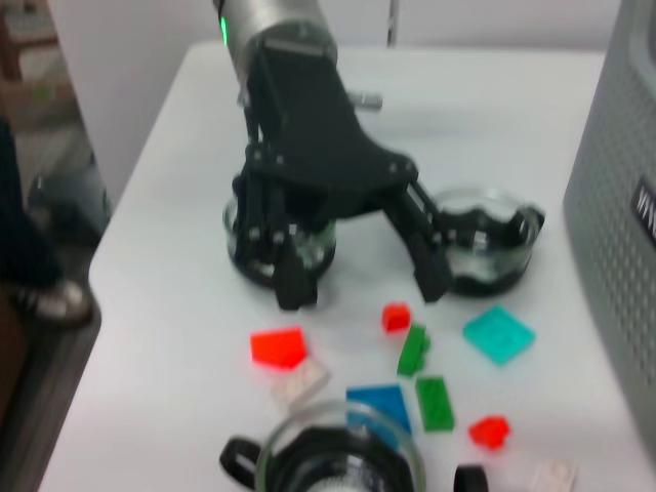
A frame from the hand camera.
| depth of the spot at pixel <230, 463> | 30.7 centimeters |
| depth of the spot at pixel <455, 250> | 39.9 centimeters |
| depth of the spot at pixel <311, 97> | 32.6 centimeters |
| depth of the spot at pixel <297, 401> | 35.6 centimeters |
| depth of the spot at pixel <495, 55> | 69.2 centimeters |
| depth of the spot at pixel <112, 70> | 75.5 centimeters |
